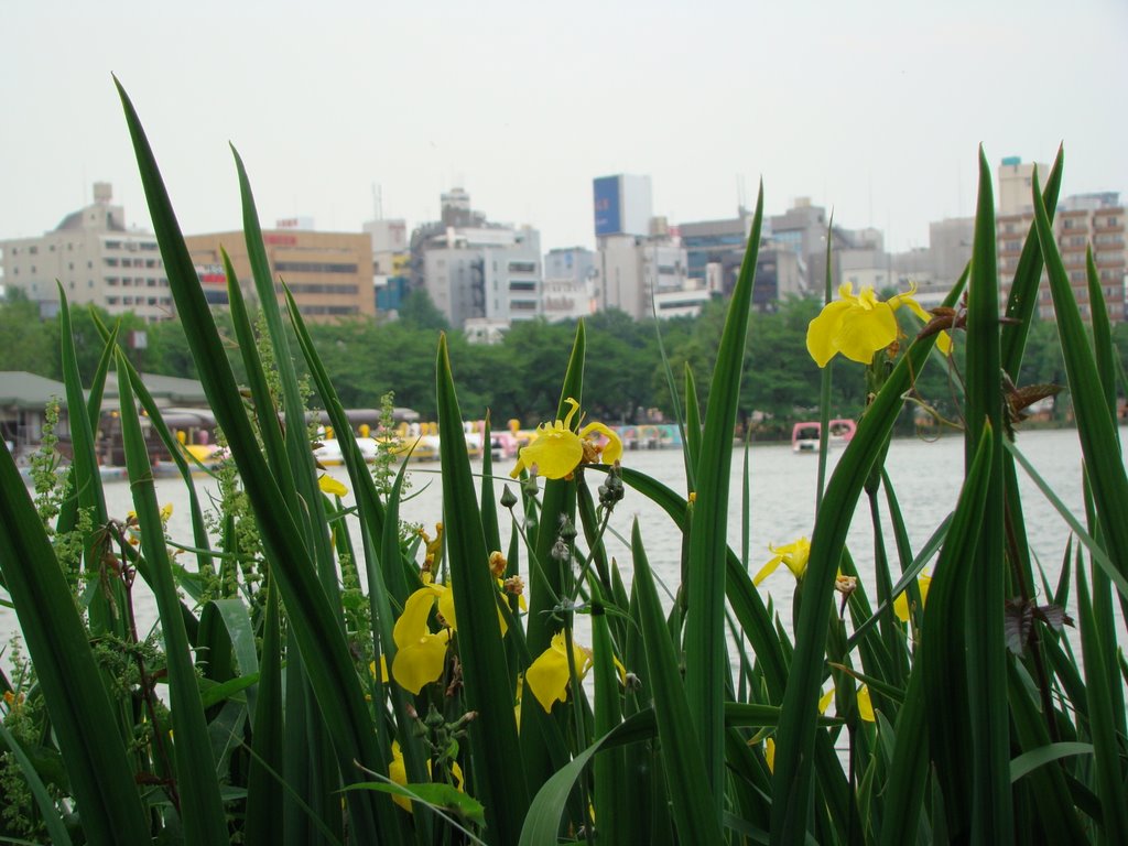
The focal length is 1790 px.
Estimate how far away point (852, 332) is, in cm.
126.3
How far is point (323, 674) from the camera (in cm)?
125.4
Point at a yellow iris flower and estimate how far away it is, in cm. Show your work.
Position in the image: (860, 325)
Edges: (806, 337), (926, 312)
Apparent size = sqrt((926 - 806)**2 + (337 - 312)**2) = 123 px
Actual size ~ 8.7 cm
Distance = focal length * actual size / apparent size = 1790 * 8.7 / 123 = 126.6 cm
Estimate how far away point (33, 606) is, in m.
1.246
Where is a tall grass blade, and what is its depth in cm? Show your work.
Position in the image: (714, 532)
Edges: (718, 821), (759, 194)
Apparent size = sqrt((759 - 718)**2 + (821 - 194)**2) = 628 px
Actual size ~ 44.1 cm
Distance = focal length * actual size / apparent size = 1790 * 44.1 / 628 = 125.7 cm
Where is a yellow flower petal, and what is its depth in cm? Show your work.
Position in the image: (418, 643)
Edges: (415, 693), (421, 588)
Apparent size = sqrt((421 - 415)**2 + (693 - 588)**2) = 105 px
Actual size ~ 7.4 cm
Distance = focal length * actual size / apparent size = 1790 * 7.4 / 105 = 126.2 cm
